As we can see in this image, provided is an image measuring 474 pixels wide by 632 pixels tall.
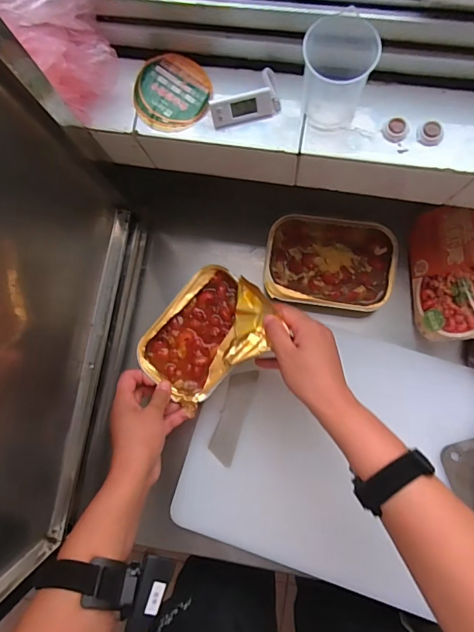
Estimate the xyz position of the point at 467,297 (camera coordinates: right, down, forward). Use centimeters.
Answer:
(26.1, -2.1, 48.8)

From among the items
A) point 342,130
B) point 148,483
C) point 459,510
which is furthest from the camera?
point 148,483

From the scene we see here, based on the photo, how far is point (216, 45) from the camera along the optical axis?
1.265 ft

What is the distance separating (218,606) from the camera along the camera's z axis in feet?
1.658

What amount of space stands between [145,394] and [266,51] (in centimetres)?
38.4

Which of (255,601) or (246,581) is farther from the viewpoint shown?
(246,581)

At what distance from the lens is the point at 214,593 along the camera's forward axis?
21.29 inches

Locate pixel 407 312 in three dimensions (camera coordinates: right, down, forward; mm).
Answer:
(219, -5, 552)

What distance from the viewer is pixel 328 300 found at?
0.542 metres

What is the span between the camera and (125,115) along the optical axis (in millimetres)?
387

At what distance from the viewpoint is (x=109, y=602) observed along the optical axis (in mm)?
352

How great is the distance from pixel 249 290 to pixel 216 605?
0.376 metres

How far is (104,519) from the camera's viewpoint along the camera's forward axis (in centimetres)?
38.0

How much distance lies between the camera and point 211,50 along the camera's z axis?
389mm

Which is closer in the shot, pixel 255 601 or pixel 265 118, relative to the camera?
pixel 265 118

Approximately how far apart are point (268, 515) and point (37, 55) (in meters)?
0.520

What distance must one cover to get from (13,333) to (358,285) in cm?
41.9

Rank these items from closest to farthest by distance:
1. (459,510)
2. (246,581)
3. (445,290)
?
(459,510) → (445,290) → (246,581)

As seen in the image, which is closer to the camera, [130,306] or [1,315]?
[1,315]

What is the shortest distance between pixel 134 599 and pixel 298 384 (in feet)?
0.773

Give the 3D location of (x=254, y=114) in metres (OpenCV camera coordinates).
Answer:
(0.015, -0.177, 0.377)

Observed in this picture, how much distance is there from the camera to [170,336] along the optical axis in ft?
1.718

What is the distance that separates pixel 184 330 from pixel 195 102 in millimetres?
252
